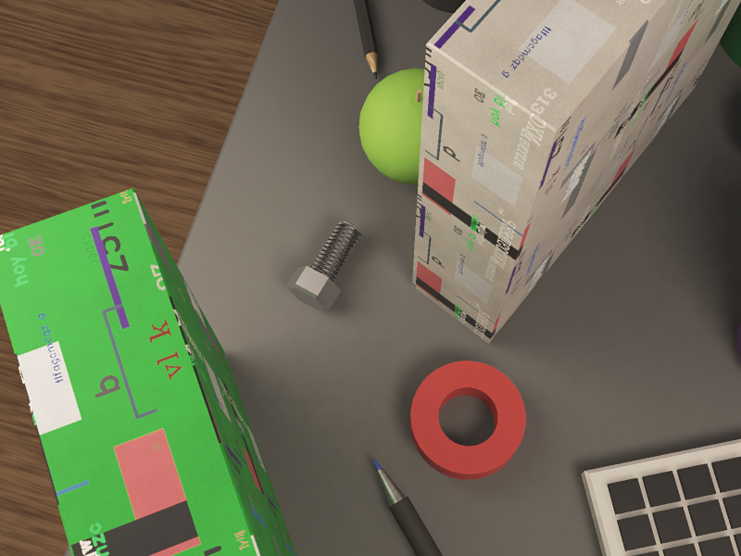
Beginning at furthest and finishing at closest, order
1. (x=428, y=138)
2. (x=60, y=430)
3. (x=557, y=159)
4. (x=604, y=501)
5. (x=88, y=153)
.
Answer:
1. (x=88, y=153)
2. (x=604, y=501)
3. (x=428, y=138)
4. (x=557, y=159)
5. (x=60, y=430)

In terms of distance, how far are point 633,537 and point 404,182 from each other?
230 millimetres

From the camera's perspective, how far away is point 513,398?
568mm

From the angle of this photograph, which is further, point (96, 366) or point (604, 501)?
point (604, 501)

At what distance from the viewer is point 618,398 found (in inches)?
23.09

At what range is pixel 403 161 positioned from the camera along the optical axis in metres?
0.588

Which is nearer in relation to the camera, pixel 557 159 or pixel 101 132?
pixel 557 159

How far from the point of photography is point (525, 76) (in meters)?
0.361

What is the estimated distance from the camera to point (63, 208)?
140.2 centimetres

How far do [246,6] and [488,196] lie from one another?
45.09 inches

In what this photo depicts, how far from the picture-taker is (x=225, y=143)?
0.644 meters

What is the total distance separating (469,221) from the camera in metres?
0.471

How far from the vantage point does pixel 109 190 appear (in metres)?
1.409

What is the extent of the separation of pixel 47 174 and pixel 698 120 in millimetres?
1003

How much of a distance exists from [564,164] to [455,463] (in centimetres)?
20.4

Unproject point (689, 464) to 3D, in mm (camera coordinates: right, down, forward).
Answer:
(169, 99, 560)

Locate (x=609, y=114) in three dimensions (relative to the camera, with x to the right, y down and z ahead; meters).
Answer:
(0.097, -0.066, 0.428)
